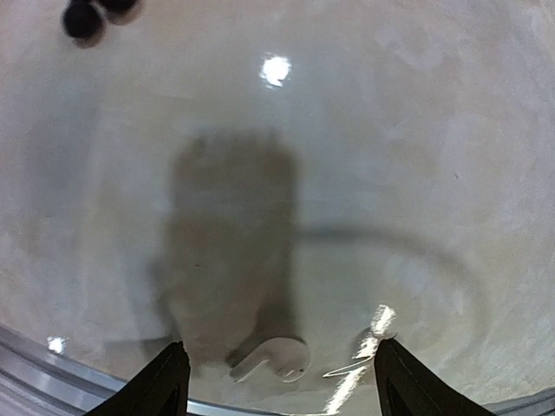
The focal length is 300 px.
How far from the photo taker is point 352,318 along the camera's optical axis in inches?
3.92

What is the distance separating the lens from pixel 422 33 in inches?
3.09

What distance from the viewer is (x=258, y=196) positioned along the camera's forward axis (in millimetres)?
87

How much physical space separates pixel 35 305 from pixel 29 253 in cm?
2.5

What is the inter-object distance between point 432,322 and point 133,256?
11.6 centimetres

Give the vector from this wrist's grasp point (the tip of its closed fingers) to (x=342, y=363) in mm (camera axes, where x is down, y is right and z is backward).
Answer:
(10, 24, -12)

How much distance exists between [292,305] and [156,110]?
0.249 ft

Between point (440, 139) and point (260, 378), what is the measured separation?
4.33 inches

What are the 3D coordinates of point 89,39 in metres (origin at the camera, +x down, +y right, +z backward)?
(-0.053, -0.060, -0.071)

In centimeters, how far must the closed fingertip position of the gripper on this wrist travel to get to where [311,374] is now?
2.2

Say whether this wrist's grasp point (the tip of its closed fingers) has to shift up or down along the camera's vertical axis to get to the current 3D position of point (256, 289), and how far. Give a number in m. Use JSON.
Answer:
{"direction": "up", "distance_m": 0.026}

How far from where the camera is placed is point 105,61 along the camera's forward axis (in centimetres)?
7.3

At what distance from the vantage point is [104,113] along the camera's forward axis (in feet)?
0.253

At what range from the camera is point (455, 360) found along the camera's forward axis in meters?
0.112

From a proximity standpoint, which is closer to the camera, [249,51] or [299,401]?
[249,51]

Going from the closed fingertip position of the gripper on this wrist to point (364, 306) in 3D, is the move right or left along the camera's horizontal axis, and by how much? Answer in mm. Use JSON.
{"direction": "right", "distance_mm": 29}

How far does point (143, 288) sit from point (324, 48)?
0.315 feet

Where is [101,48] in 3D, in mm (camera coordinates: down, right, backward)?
(-49, -55, -72)

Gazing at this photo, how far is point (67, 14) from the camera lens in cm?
6.4

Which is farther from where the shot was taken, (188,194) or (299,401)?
(299,401)

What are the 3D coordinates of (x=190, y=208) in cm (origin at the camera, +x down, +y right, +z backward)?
(0.1, -2.6, -8.6)

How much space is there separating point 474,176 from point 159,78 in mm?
110

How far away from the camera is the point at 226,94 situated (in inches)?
3.13

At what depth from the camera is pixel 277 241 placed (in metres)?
0.090
